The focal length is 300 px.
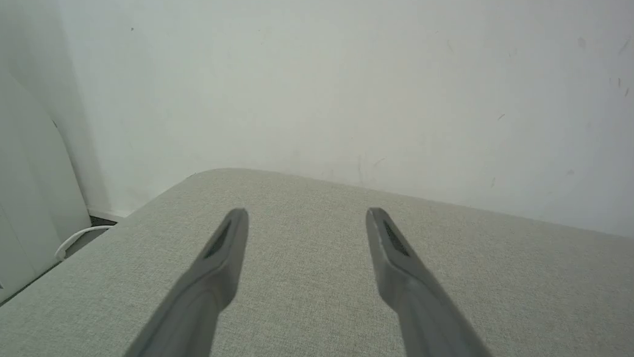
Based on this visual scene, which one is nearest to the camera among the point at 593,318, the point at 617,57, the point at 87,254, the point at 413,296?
the point at 413,296

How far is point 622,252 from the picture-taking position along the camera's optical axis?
364mm

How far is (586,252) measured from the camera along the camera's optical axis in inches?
14.12

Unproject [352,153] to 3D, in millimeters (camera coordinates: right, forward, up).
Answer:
(74, 635, 53)

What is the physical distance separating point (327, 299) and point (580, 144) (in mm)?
549

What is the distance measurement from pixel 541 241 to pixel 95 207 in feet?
3.62

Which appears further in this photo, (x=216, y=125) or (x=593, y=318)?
(x=216, y=125)

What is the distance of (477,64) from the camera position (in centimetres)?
50.0

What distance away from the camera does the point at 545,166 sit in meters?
0.55

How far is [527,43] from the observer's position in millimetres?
468

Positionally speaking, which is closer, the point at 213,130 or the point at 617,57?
the point at 617,57

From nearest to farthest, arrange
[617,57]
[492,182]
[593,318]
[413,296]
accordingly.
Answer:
[413,296], [593,318], [617,57], [492,182]

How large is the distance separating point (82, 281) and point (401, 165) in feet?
1.76

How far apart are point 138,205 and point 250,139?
0.44m

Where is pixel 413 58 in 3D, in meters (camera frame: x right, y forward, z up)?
(0.167, 0.520, 0.209)

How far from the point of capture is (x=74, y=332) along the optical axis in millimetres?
240

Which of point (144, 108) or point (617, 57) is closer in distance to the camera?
point (617, 57)

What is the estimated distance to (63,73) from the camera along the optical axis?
69.6 cm

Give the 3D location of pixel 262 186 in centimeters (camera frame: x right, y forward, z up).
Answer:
(-8.4, 46.5, -1.2)

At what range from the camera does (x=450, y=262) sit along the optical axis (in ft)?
1.05

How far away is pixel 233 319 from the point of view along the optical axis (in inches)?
9.77

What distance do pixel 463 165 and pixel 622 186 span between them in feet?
0.94

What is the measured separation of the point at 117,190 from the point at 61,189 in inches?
5.13
